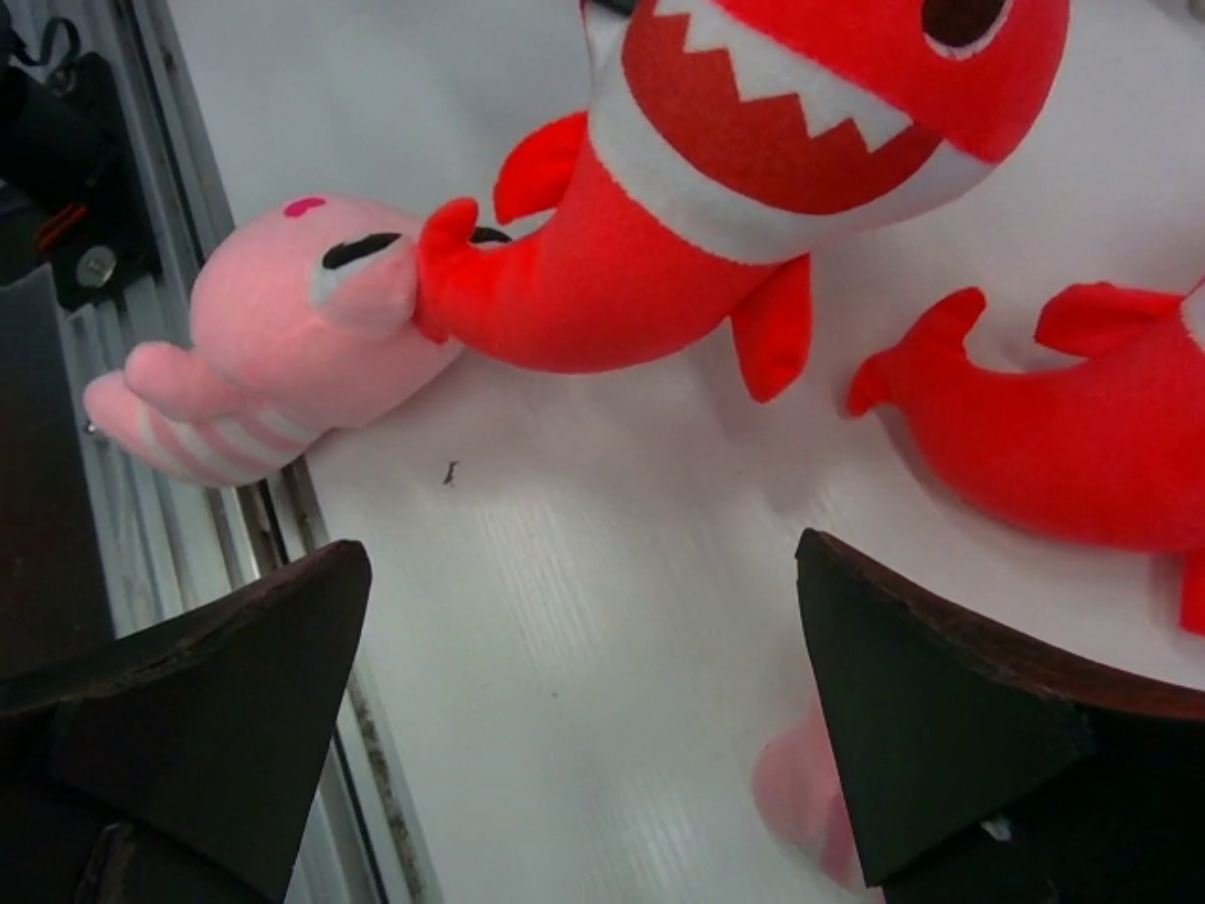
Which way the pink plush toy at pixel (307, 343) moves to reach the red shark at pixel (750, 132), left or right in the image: right.
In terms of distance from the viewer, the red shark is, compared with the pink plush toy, closer.
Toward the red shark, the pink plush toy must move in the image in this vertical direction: up.
